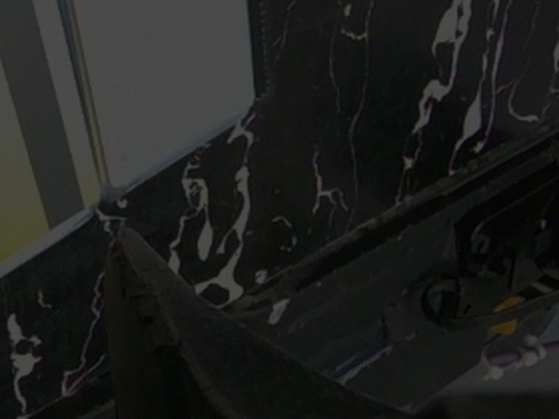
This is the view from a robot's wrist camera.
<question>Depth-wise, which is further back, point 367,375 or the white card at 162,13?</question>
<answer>Point 367,375, it's more distant.</answer>
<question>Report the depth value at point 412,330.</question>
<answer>That's 47.4 centimeters.</answer>
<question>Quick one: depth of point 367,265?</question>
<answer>Maybe 41.2 centimeters.</answer>
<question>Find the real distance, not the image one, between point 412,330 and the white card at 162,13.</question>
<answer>About 27.9 centimeters, straight-line.</answer>
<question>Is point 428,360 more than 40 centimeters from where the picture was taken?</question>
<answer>Yes</answer>
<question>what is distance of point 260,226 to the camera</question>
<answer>Looks like 33.6 centimeters.</answer>
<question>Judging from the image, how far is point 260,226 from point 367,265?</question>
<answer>9.0 centimeters</answer>
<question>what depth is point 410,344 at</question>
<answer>It's roughly 47.7 centimeters from the lens.</answer>
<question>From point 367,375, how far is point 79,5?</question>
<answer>Around 29.3 centimeters.</answer>
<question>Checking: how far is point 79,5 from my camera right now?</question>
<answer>About 21.3 centimeters from the camera.</answer>
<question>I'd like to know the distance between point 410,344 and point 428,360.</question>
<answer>3.0 centimeters or so.</answer>
